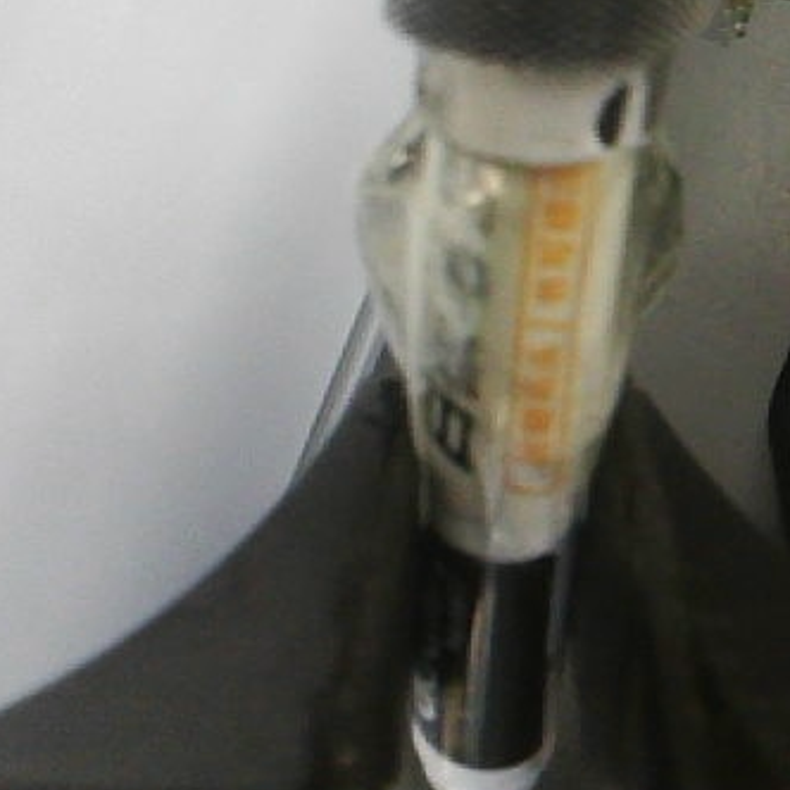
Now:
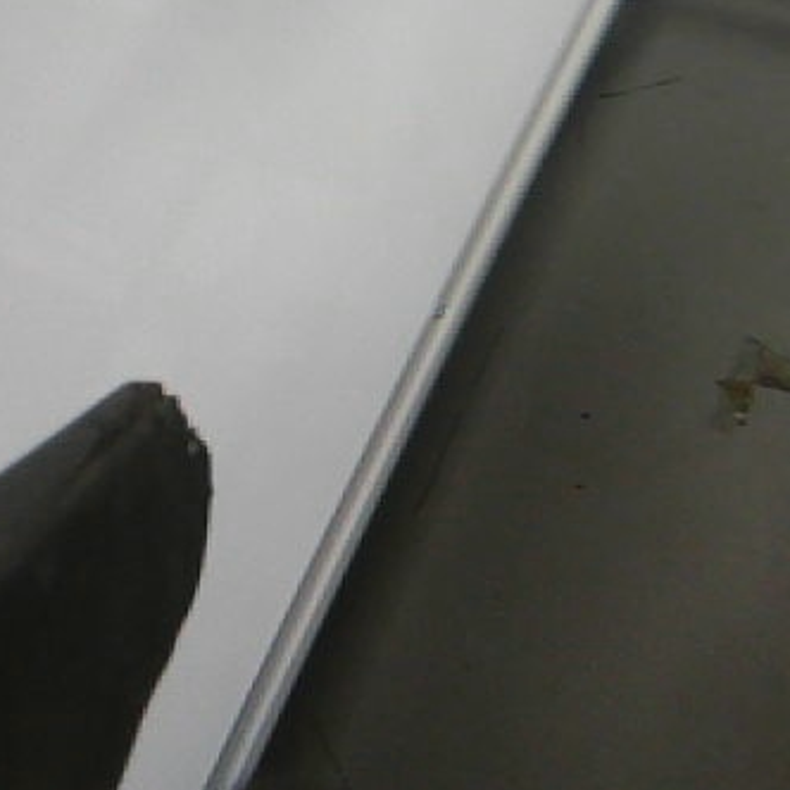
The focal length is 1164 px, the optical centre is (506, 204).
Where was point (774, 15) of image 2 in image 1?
out of view
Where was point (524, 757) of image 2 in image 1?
hidden
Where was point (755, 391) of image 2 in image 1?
[756, 0]
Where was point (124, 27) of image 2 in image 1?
out of view
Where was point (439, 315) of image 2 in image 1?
out of view
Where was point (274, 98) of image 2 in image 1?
out of view
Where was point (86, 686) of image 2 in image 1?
on the gripper
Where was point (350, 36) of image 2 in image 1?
out of view
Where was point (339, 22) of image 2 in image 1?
out of view
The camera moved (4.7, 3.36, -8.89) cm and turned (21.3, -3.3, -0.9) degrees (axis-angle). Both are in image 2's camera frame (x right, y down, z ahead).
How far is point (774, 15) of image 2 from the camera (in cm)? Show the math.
Same point in image 1: out of view, so can't triangulate
Depth by eye ≈ 126.9 cm
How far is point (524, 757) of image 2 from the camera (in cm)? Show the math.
Same point in image 1: hidden, so can't triangulate
Depth by eye ≈ 102.1 cm
